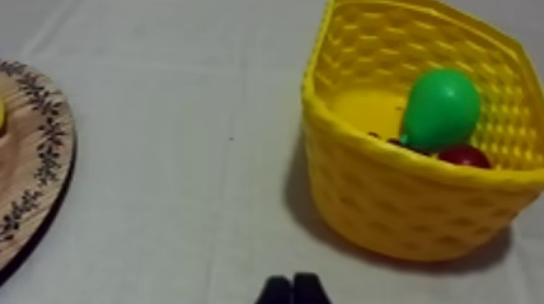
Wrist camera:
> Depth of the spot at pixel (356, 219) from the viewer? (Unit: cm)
Its depth is about 29.8 cm.
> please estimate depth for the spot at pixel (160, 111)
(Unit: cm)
The depth is 41.1 cm.
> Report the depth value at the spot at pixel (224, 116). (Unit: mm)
The depth is 415 mm.
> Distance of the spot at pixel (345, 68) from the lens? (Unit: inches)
Looks like 16.9 in.
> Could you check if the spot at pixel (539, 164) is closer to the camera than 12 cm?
No.
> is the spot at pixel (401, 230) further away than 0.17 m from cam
Yes.
